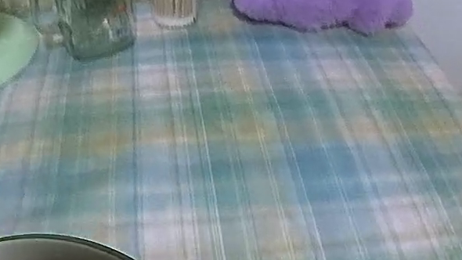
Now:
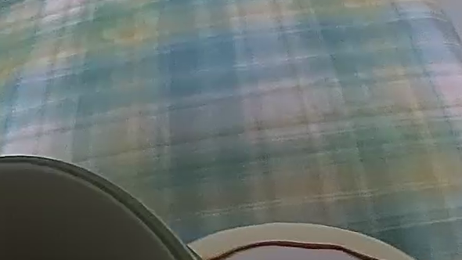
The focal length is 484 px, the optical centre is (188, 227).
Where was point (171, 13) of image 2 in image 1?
[285, 117]
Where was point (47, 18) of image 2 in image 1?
[145, 94]
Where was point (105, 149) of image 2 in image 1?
[261, 245]
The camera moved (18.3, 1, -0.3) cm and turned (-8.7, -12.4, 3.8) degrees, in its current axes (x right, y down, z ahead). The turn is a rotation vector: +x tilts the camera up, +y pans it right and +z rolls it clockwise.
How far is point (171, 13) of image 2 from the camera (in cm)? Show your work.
In image 1: (285, 117)
Lens distortion: too large to triangulate
Estimated depth ~ 38.7 cm
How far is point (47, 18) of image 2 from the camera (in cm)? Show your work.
In image 1: (145, 94)
Lens distortion: too large to triangulate
Estimated depth ~ 43.1 cm
